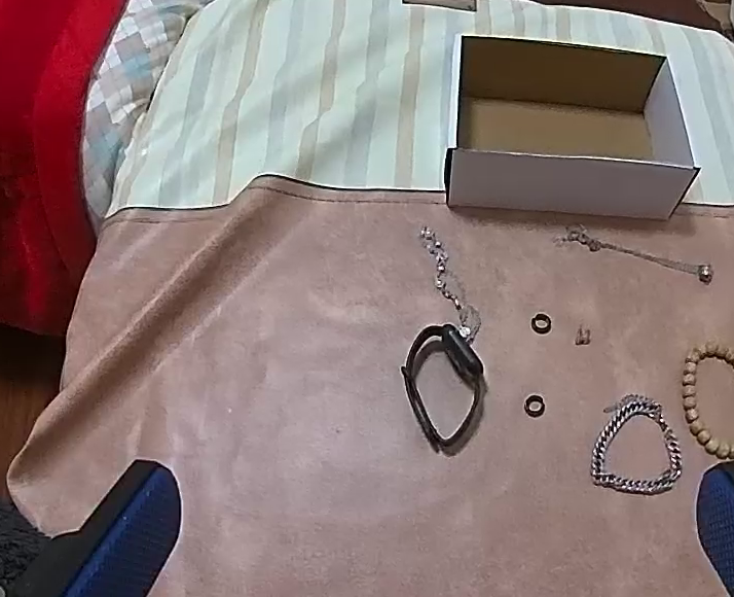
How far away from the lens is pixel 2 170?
1.697 feet

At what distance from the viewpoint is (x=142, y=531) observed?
100 mm

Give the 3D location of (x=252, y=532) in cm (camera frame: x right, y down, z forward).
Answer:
(-7.5, 14.8, 37.7)

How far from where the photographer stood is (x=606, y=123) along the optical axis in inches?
19.59

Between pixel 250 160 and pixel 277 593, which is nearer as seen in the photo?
pixel 277 593

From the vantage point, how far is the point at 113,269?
1.526ft

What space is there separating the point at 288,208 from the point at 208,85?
0.549ft

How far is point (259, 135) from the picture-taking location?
507 millimetres

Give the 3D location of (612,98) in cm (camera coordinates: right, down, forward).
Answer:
(20.8, -17.2, 49.3)

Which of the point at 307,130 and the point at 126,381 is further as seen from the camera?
the point at 307,130

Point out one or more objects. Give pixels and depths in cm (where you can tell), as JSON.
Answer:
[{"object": "silver chain bracelet", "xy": [633, 445]}, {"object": "black band", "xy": [443, 388]}, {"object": "tiny earring", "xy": [582, 337], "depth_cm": 41.6}, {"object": "open white cardboard box", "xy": [572, 182], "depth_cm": 42.8}, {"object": "wooden bead bracelet", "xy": [721, 401]}, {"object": "small cloth-covered table", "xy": [265, 407], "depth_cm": 41.3}]

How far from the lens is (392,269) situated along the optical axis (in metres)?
0.45

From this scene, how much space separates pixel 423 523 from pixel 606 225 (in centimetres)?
26.0

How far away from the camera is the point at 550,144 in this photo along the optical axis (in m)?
0.49

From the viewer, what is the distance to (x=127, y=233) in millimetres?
476

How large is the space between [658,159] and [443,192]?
0.18 metres

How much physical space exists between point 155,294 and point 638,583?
0.38 m

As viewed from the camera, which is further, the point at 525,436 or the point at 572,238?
the point at 572,238
